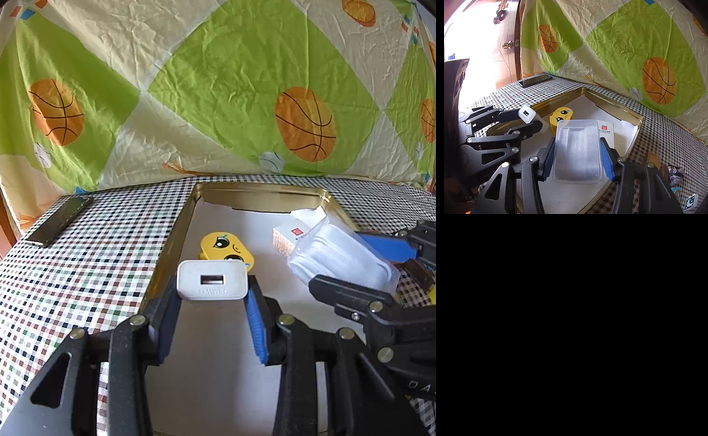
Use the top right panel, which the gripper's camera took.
how much behind the white card at column 606, row 131 is the spot at column 577, row 61
A. 2.8 cm
B. 5.5 cm
C. 10.7 cm
D. 21.2 cm
D. 21.2 cm
How long would a straight line from the white card at column 606, row 131 to the spot at column 547, row 35 be?
A. 22.0 cm
B. 49.2 cm
C. 32.9 cm
D. 14.7 cm
B. 49.2 cm
From the camera's point of view, is the spot at column 521, row 150 or the spot at column 547, row 35 farther away?
A. the spot at column 547, row 35
B. the spot at column 521, row 150
A. the spot at column 547, row 35
Which is nearer in depth, the spot at column 576, row 58 or the spot at column 616, row 123?
A. the spot at column 616, row 123
B. the spot at column 576, row 58
A. the spot at column 616, row 123
What's the camera depth reading for the spot at column 648, row 63?
A. 3.2 cm
B. 24.3 cm
C. 12.4 cm
D. 6.3 cm
B. 24.3 cm
What distance separates the spot at column 652, row 127 from the camera?
A. 25.9 cm
B. 8.0 cm
C. 11.8 cm
D. 17.5 cm
A. 25.9 cm
